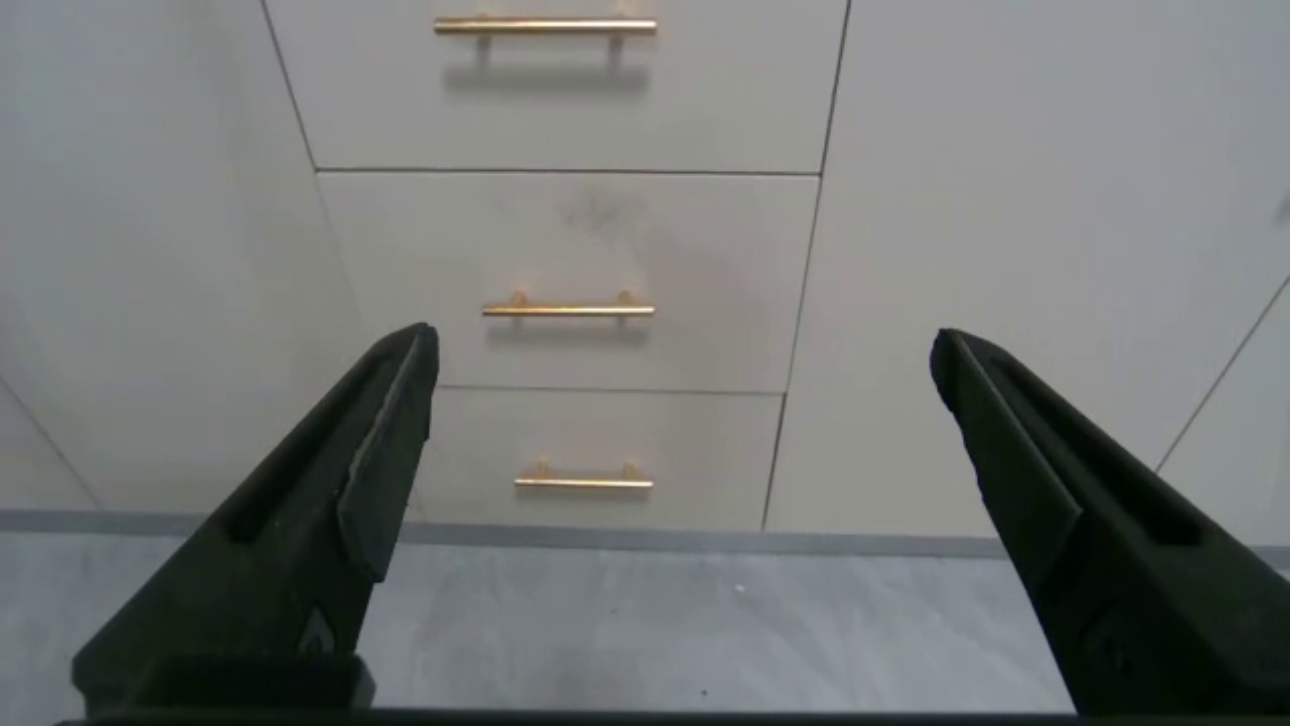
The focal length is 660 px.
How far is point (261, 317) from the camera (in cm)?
63.6
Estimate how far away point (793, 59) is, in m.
0.467
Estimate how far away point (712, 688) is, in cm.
76.9
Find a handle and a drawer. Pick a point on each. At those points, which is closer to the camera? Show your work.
Handle: pixel (517, 309), depth ≈ 58.2 cm
Drawer: pixel (706, 97), depth ≈ 48.6 cm
Depths: 48.6 < 58.2
Answer: drawer
